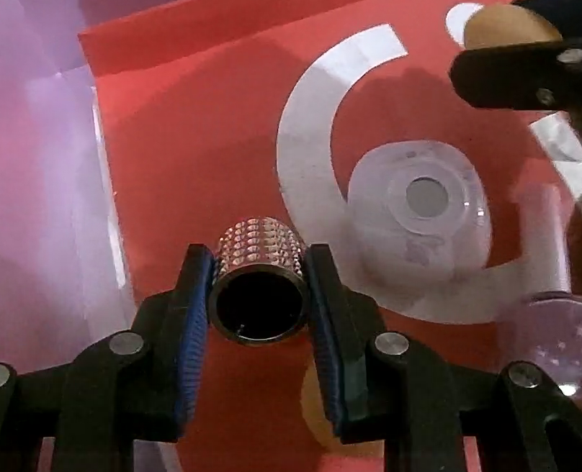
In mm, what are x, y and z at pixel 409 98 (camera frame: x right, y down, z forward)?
(50, -55, 172)

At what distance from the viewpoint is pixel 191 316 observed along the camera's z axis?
0.293 feet

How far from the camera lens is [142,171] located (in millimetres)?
161

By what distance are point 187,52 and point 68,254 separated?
0.329 feet

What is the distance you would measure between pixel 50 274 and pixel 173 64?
10.6 cm

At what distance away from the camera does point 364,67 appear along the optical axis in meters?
0.18

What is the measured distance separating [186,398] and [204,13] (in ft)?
0.49

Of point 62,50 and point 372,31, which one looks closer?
point 62,50

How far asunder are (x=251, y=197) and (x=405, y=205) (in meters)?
0.06

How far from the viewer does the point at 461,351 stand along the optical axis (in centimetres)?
13.7

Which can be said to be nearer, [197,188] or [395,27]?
[197,188]

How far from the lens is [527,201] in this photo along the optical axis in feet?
0.47

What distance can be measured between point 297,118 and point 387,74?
0.149 feet

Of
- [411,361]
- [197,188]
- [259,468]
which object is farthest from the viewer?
[197,188]

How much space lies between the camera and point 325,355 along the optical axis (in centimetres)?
8.6

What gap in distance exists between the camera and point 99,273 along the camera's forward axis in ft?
0.47

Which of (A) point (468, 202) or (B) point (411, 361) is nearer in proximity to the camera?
(B) point (411, 361)

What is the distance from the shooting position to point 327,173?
0.16 meters

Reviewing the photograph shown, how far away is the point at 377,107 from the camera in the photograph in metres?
0.17

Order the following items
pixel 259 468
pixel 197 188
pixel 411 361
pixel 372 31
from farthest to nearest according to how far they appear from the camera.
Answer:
pixel 372 31, pixel 197 188, pixel 259 468, pixel 411 361

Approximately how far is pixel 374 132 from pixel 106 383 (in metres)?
0.13

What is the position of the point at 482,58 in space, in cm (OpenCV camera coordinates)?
(5.6, -4.8, 11.1)

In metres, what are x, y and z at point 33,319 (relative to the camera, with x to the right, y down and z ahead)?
(-0.069, 0.026, 0.106)
